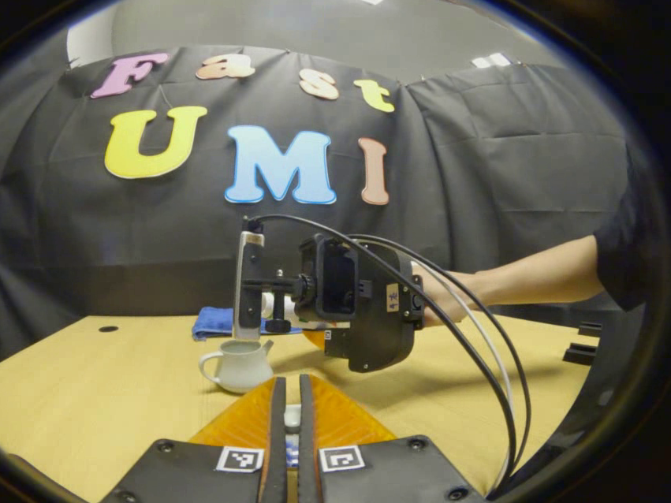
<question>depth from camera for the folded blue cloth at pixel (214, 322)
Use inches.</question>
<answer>It's about 20.6 inches away.</answer>
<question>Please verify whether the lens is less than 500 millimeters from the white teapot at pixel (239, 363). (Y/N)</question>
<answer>Y</answer>
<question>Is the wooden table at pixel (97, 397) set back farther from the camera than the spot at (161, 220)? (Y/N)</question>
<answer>N</answer>
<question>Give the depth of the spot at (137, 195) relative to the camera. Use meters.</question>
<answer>The camera is 0.586 meters from the spot at (137, 195).</answer>
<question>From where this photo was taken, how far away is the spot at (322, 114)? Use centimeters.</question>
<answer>Close to 88.1 centimeters.</answer>
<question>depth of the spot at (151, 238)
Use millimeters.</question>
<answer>609 millimeters or so.</answer>
